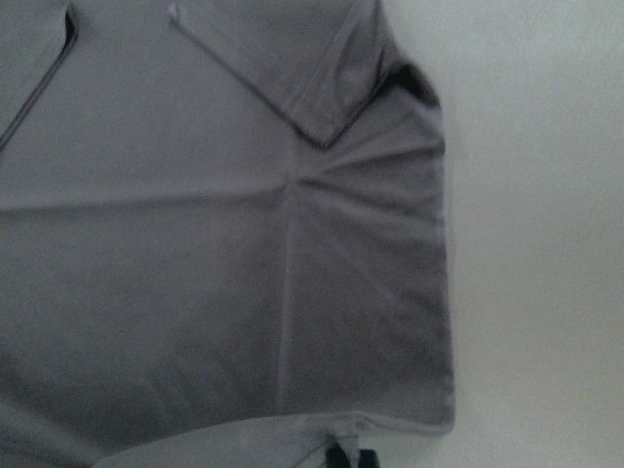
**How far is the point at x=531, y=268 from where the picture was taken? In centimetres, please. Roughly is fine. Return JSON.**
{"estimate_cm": 28}

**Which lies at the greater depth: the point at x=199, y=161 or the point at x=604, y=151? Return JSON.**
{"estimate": "point at x=199, y=161"}

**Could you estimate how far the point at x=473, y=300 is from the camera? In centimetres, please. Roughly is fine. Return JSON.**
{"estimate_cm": 29}

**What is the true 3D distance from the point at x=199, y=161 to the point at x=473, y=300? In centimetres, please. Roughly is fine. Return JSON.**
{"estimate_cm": 22}

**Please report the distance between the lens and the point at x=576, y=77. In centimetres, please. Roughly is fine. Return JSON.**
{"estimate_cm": 28}

